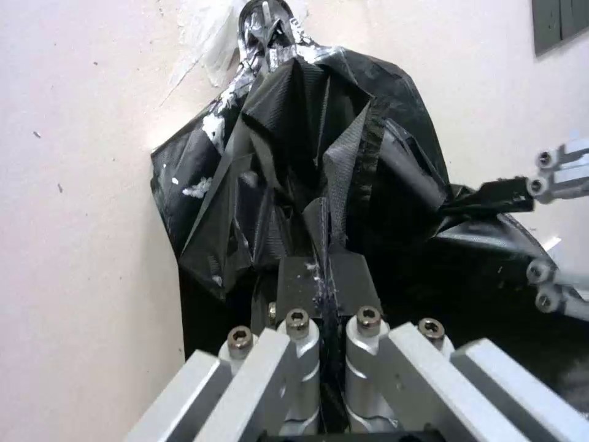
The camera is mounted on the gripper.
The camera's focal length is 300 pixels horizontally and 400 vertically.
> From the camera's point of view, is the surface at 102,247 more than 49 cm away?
No.
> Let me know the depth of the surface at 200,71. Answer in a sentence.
Looking through the camera, the surface at 200,71 is about 31.9 cm away.
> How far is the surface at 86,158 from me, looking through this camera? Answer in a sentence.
The z-distance from the camera to the surface at 86,158 is 29.7 cm.
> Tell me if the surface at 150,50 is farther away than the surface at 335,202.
Yes.
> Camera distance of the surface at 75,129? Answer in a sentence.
The range from the camera to the surface at 75,129 is 29.0 cm.
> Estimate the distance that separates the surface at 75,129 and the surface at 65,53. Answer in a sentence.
The Euclidean distance from the surface at 75,129 to the surface at 65,53 measures 5.2 cm.
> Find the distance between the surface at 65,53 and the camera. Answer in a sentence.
In camera coordinates, the surface at 65,53 has a depth of 27.5 cm.
